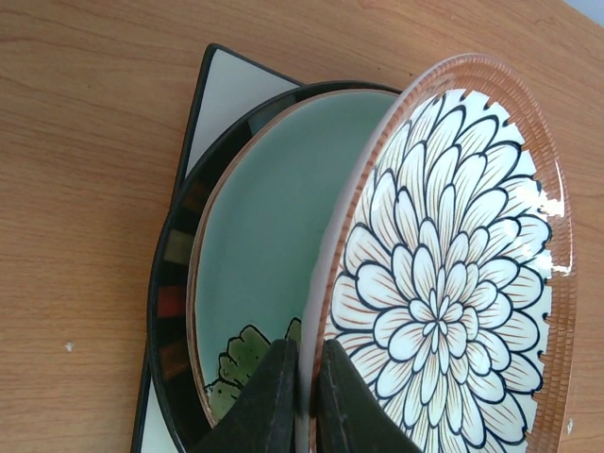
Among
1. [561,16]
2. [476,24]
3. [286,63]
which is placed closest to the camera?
[286,63]

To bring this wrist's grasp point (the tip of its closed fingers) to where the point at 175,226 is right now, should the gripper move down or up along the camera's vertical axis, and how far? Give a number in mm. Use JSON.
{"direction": "up", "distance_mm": 35}

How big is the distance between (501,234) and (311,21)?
0.540ft

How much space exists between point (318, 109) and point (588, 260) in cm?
30.5

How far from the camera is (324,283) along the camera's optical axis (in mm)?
85

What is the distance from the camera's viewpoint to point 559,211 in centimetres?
19.4

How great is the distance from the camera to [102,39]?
17.1cm

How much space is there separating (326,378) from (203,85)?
141 mm

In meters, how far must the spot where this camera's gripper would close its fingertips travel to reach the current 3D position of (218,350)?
0.059

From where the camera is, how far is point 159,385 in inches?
5.16

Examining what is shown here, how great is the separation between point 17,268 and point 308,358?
0.136m

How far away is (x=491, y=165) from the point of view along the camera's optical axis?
0.177 meters

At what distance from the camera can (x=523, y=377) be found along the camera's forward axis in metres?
0.196

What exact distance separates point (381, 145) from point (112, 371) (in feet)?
0.483

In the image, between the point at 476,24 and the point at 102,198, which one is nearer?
the point at 102,198

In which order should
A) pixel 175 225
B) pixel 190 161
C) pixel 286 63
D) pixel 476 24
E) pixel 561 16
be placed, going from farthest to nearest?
pixel 561 16
pixel 476 24
pixel 286 63
pixel 190 161
pixel 175 225

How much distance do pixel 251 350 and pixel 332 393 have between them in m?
0.093

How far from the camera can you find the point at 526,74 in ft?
1.017

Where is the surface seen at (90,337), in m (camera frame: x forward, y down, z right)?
(0.158, 0.047, -0.090)

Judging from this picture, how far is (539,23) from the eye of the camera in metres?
0.325

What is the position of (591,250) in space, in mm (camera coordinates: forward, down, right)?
(327, 21, 262)

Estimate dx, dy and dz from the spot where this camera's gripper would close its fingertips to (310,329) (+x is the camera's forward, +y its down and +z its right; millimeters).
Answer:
(-12, -12, 1)

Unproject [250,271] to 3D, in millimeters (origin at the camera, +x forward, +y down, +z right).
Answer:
(154, 18, -20)

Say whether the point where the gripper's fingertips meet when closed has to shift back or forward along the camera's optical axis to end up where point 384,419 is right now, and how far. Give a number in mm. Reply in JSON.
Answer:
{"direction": "back", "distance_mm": 39}

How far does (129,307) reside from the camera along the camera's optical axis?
166mm

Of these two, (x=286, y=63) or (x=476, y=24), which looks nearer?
(x=286, y=63)
